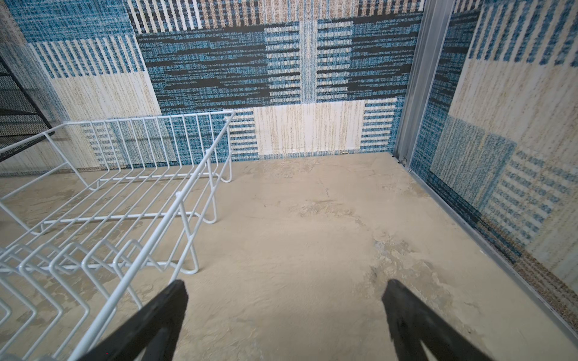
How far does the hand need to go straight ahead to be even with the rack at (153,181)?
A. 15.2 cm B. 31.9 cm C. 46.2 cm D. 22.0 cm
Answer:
B. 31.9 cm
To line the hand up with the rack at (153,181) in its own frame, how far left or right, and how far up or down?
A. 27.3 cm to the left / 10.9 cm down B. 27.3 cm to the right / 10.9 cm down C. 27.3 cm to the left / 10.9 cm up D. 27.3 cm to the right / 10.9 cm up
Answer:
A. 27.3 cm to the left / 10.9 cm down
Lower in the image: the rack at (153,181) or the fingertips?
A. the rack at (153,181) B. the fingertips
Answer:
B. the fingertips
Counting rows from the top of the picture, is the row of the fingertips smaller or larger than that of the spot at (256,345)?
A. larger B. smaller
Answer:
B. smaller
